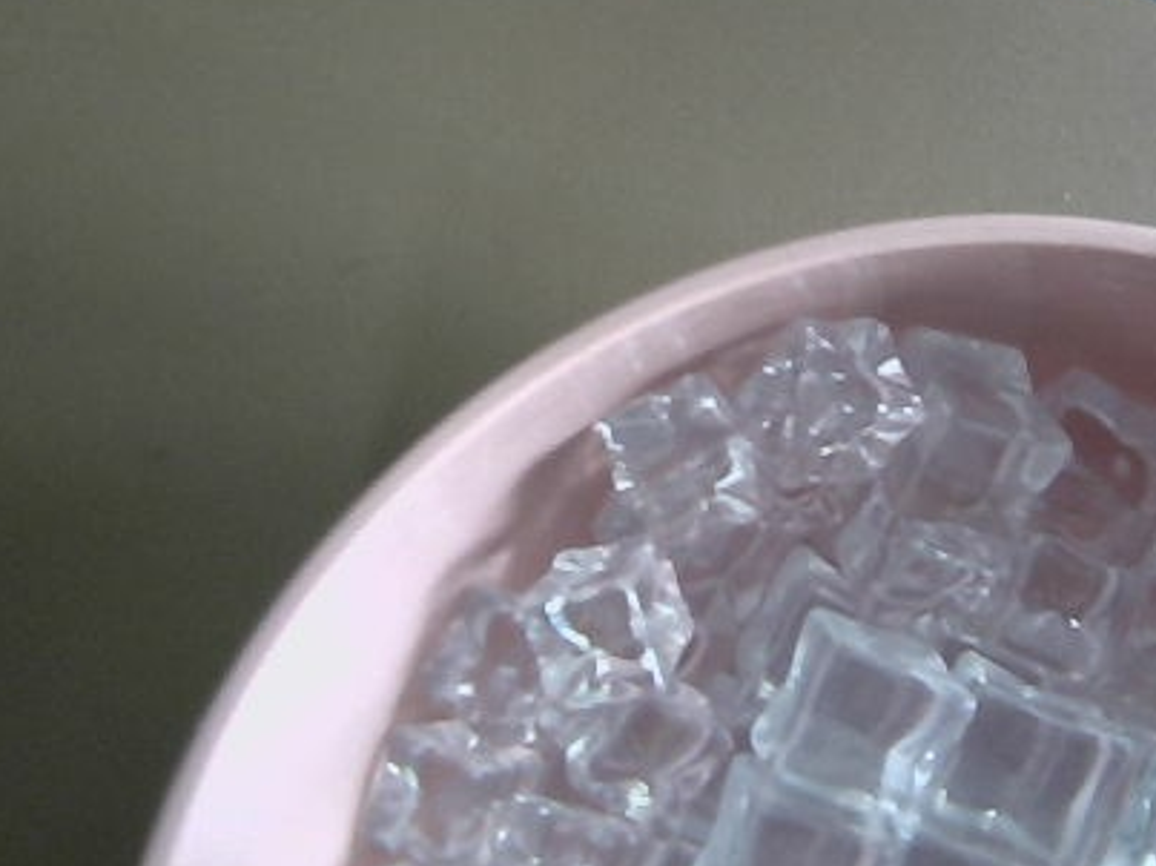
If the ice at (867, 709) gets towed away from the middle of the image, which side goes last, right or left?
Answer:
Left.
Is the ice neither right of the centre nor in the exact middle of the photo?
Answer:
No.
